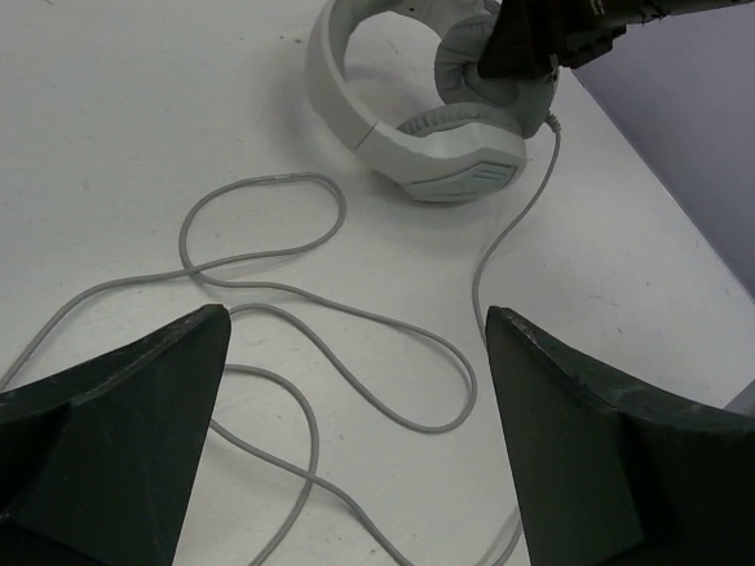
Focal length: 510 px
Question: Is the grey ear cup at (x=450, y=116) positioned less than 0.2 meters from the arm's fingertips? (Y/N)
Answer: N

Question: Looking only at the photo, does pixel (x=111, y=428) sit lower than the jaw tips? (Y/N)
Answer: Y

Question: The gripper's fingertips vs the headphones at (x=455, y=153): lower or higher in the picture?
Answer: lower

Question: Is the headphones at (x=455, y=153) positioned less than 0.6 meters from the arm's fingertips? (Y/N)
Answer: Y

